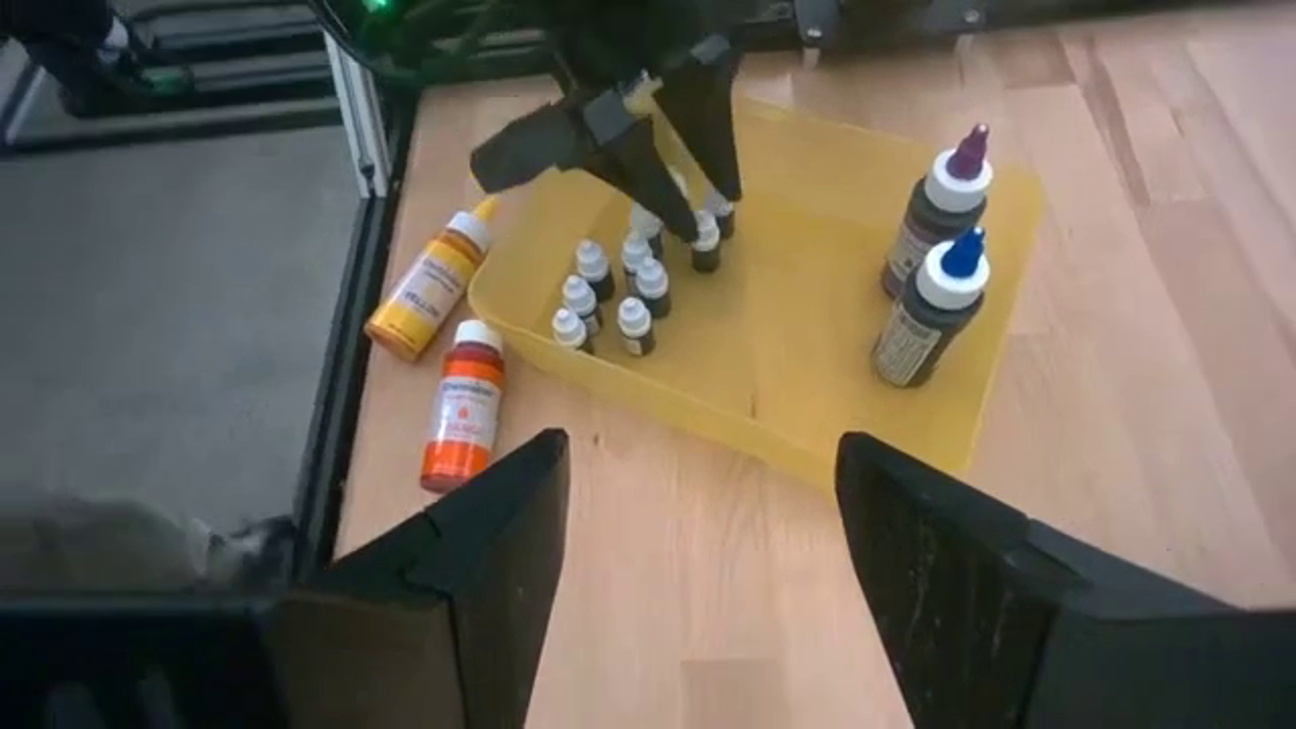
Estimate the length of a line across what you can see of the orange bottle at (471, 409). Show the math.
True span ≈ 3.2 cm
Edge pixels: (438, 403), (497, 415)
Span in the image = √((497 − 438)² + (415 − 403)²) = 60 px
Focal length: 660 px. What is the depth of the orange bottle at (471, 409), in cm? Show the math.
Depth = focal length × true span / span in the image = 660 × 3.2 / 60 = 35.2 cm
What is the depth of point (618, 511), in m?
0.347
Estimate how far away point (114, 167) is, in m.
1.785
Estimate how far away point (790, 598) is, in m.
0.318
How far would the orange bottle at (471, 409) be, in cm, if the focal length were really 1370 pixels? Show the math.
Depth = focal length × true span / span in the image = 1370 × 3.2 / 60 = 73.1 cm
